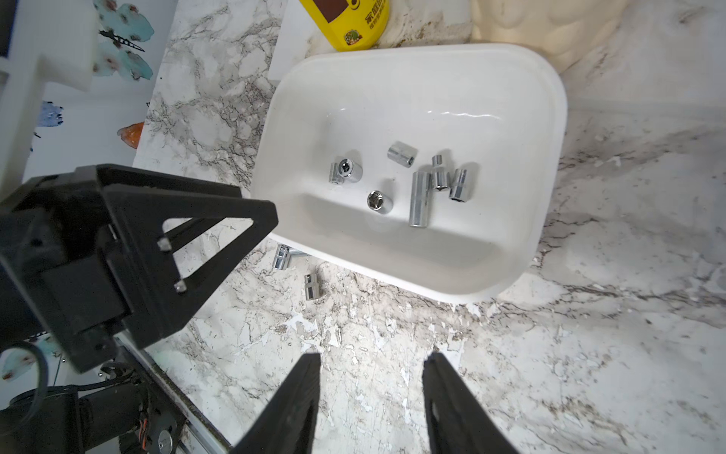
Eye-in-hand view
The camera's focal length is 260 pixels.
How far vertically does the small chrome steel socket located at (402, 153) sit from the gripper's forward line, in the gripper's own frame?
Looking through the wrist camera, the vertical separation between the gripper's forward line and the small chrome steel socket located at (402, 153) is 0.034 m up.
Along the approach axis only, how far from the fingertips to the small chrome steel socket located at (402, 153)?
Along the gripper's pointing direction, the small chrome steel socket located at (402, 153) lies ahead of the fingertips by 0.195 m.
How far must I translate sideways so my jaws align with the small chrome steel socket located at (402, 153)?
The lateral move that lines the hand up with the small chrome steel socket located at (402, 153) is 0.036 m to the right.
